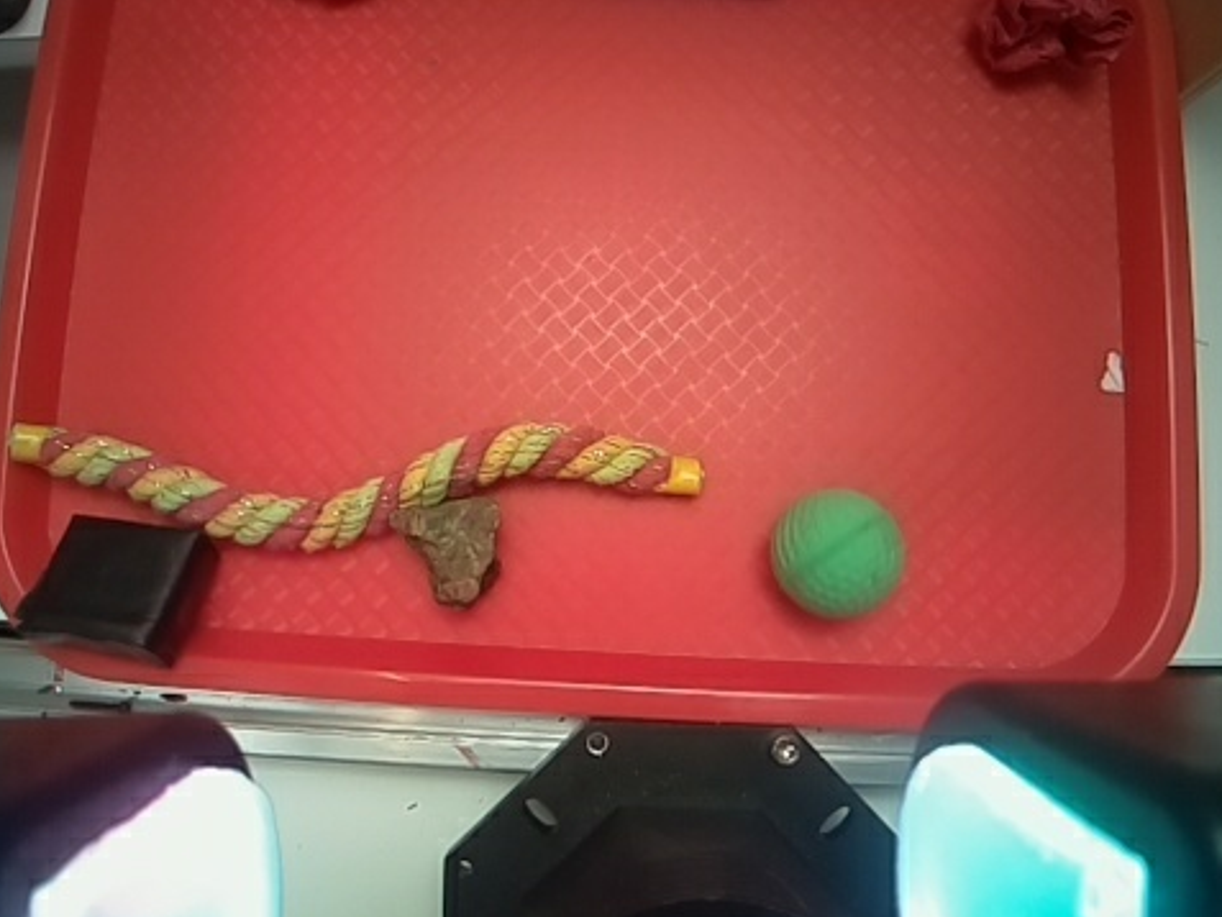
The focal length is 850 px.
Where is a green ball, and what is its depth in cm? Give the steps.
Position in the image: (839, 554)
Edge pixels: (772, 554), (903, 554)
Size in pixels = 903 - 772 = 131 px
Physical size ≈ 4.0 cm
Distance = focal length × physical size / size in pixels = 850 × 4.0 / 131 = 26.0 cm
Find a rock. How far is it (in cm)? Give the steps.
Position in the image: (454, 554)
Edge pixels: (447, 503), (447, 605)
Size in pixels = 605 - 503 = 102 px
Physical size ≈ 3.3 cm
Distance = focal length × physical size / size in pixels = 850 × 3.3 / 102 = 27.5 cm
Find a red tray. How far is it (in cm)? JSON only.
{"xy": [554, 219], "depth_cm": 30.1}
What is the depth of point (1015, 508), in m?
0.28
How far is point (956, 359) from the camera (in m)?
0.29
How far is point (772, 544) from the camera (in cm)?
27.4
